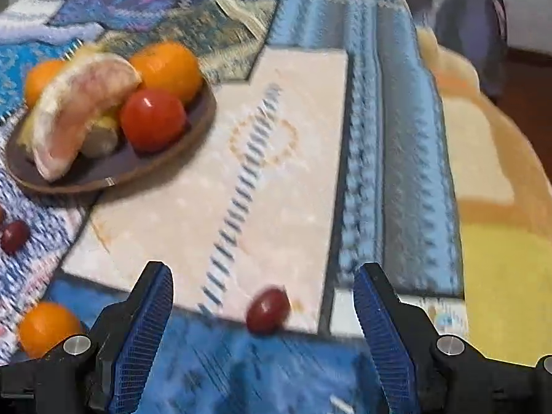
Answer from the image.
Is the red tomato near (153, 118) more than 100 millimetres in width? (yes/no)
No.
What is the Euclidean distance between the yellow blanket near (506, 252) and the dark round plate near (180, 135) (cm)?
~25.1 centimetres.
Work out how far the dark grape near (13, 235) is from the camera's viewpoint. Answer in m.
~0.230 metres.
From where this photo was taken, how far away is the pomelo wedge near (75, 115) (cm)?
~25.1 centimetres.
